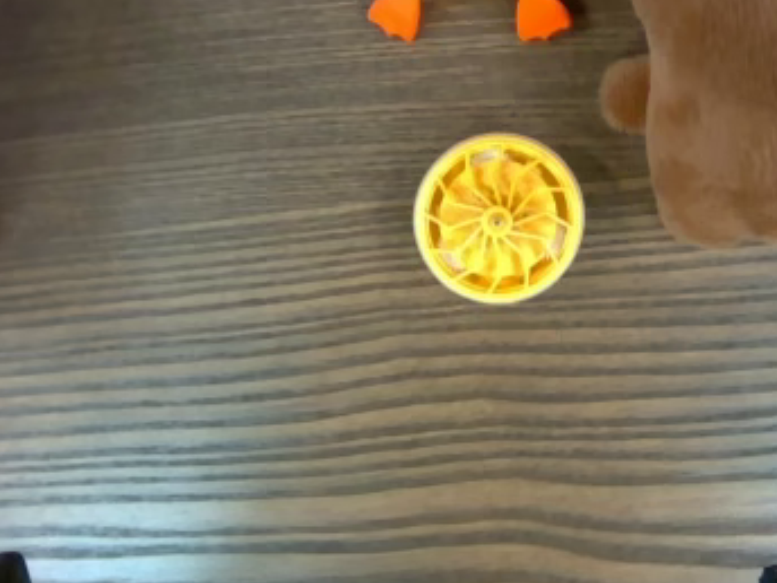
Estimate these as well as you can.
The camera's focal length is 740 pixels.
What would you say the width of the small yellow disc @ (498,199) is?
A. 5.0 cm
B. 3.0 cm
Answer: A
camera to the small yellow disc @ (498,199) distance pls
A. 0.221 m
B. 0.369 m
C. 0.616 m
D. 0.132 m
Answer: A
